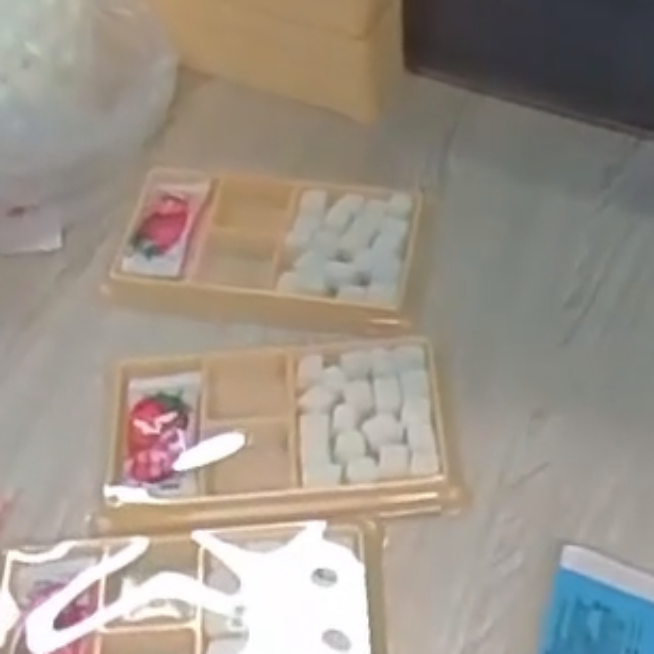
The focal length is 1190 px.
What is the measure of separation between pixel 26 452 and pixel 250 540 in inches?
4.08

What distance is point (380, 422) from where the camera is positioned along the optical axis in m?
0.46

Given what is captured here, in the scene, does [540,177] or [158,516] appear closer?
[158,516]

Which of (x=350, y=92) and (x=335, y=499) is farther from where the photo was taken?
(x=350, y=92)

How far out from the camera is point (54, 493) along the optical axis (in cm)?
46.5

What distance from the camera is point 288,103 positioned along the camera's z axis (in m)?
0.59

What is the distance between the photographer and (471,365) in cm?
48.0

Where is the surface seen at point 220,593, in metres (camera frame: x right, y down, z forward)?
(-0.037, 0.093, 0.426)

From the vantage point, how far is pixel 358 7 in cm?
53.0

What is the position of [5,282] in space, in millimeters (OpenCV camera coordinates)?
(-141, -20, 533)

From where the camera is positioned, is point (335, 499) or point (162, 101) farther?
point (162, 101)

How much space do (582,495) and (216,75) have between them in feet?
0.95

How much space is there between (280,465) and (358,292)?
0.293 ft

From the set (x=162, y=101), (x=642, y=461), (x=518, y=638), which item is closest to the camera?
(x=518, y=638)

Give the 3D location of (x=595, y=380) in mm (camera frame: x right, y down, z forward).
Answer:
(110, 22, 485)

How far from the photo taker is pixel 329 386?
47.2 cm

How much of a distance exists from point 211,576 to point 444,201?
7.98 inches

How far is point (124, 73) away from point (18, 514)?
0.21 m

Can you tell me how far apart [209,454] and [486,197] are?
0.593ft

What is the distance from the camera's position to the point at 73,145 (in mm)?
527

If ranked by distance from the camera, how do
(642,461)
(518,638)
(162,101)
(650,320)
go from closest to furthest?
1. (518,638)
2. (642,461)
3. (650,320)
4. (162,101)

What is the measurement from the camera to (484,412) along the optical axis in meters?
0.47

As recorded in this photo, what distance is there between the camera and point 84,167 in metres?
0.53
